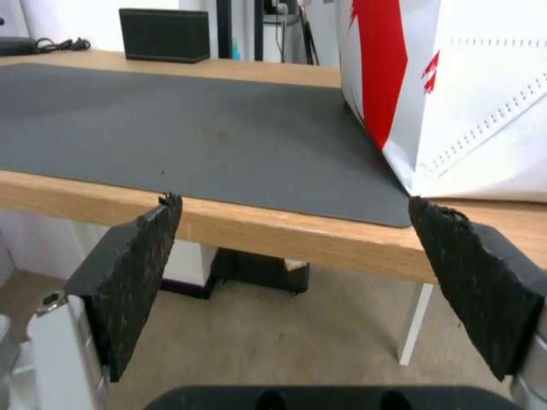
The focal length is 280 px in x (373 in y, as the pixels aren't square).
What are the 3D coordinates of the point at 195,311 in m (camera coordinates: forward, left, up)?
(1.196, 0.342, -0.339)

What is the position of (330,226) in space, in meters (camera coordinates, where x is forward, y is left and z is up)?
(0.222, -0.045, -0.012)

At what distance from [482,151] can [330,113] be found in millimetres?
235

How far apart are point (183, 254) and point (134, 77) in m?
0.723

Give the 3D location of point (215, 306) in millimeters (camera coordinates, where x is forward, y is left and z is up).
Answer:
(1220, 261, -329)

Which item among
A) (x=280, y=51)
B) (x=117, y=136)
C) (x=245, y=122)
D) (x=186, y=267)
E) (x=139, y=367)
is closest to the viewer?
(x=117, y=136)

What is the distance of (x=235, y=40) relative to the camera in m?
1.188

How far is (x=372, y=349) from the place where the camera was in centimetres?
109.9

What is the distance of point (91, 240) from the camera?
3.923 ft

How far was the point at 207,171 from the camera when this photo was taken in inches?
11.20

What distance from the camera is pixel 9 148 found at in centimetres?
31.2

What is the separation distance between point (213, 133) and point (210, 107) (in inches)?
3.86

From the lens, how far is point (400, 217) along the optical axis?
231 millimetres

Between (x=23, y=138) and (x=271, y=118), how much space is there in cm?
31.0

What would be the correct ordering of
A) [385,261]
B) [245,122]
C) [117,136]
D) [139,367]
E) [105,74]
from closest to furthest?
[385,261], [117,136], [245,122], [105,74], [139,367]

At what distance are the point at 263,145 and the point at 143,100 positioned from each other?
253 mm

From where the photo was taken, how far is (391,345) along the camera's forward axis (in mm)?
1117

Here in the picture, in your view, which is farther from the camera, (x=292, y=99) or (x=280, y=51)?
(x=280, y=51)

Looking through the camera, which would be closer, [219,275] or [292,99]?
[292,99]

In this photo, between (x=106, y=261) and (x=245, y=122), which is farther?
(x=245, y=122)

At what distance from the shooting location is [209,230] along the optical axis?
0.781 ft

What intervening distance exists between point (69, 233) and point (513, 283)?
153.4cm

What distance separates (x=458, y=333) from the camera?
3.858 feet
